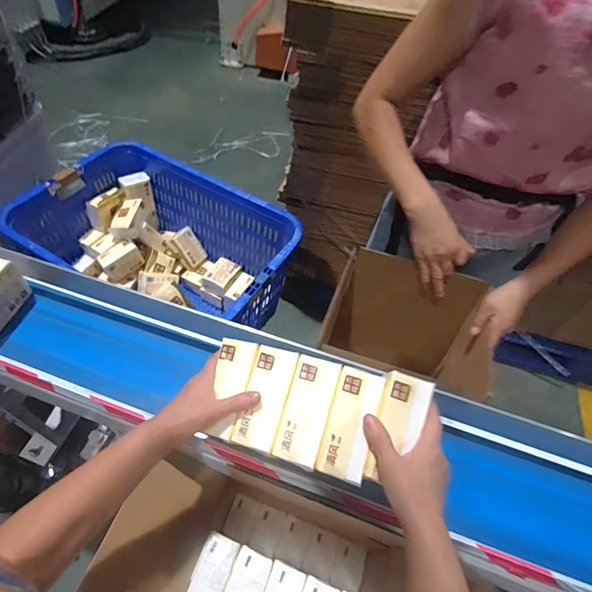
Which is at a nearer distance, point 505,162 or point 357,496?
point 357,496

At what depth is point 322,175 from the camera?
4.374 ft

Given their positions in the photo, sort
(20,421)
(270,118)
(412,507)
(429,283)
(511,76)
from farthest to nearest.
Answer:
1. (270,118)
2. (20,421)
3. (429,283)
4. (511,76)
5. (412,507)

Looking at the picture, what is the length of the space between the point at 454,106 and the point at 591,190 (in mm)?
273

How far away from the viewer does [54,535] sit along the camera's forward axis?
0.314m

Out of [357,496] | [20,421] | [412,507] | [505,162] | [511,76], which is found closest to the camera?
[412,507]

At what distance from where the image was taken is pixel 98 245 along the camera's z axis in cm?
116.2

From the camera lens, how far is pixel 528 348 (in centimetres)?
163.0

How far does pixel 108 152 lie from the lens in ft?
3.783

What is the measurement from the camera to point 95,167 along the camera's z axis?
1141 mm

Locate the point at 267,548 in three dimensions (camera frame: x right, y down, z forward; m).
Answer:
(-0.051, 0.441, 0.612)

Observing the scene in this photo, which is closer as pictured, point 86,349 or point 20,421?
point 86,349

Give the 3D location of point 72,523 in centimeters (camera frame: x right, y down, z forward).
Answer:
(-21.5, 21.9, 32.6)

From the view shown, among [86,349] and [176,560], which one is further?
[86,349]

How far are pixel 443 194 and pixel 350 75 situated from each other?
561 millimetres

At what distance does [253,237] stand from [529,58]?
78.9 cm

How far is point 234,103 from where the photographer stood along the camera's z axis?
99.10 inches

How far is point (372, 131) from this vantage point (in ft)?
2.305

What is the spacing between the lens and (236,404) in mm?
413

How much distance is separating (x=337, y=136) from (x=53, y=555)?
3.954 ft

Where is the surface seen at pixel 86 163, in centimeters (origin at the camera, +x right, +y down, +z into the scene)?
(-62.3, -38.3, 111.5)

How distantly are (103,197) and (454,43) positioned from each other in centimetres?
101.7

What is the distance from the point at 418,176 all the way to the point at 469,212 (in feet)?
0.456
